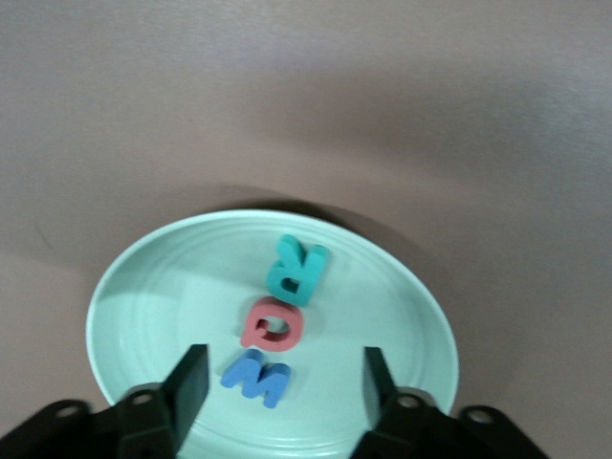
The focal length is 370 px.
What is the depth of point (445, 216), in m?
0.181
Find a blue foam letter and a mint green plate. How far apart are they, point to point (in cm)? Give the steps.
Blue foam letter: pixel (294, 276), depth ≈ 19.0 cm
Mint green plate: pixel (184, 287), depth ≈ 20.7 cm
Gap across the image ≈ 6.3 cm
Depth gap = 20.7 − 19.0 = 1.7 cm
Total distance = √(gap across the image² + depth gap²) = √(6.3² + 1.7²) = 6.5 cm
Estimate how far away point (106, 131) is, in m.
0.176
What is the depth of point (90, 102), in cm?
17.1
